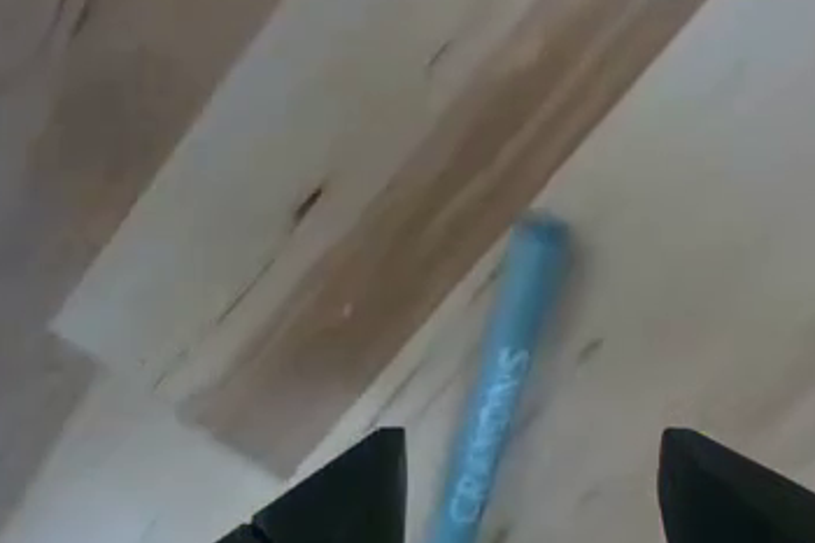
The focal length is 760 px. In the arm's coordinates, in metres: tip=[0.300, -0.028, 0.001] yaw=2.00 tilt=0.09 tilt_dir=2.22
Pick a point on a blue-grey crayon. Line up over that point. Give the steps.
Blue-grey crayon: pixel (490, 413)
Spot straight below the gripper: (531, 421)
Offset right in the image: about -0.007 m
Offset up in the image: about 0.002 m
Image right, in the arm's axes = (cos(yaw), sin(yaw)) = (cos(2.00), sin(2.00)) = (-0.416, 0.909)
Image up, in the arm's axes = (-sin(yaw), cos(yaw)) = (-0.909, -0.416)
Move = offset right * image right + offset up * image up = -0.007 * (-0.416, 0.909) + 0.002 * (-0.909, -0.416) = (0.001, -0.007) m
Goal = tip + move = (0.300, -0.028) + (0.001, -0.007) = (0.301, -0.035) m
Length of the move = sqrt(0.001^2 + (-0.007)^2) = 0.007 m
Lined up to begin with (within 0.02 m)? 0.007 < 0.02, so yes
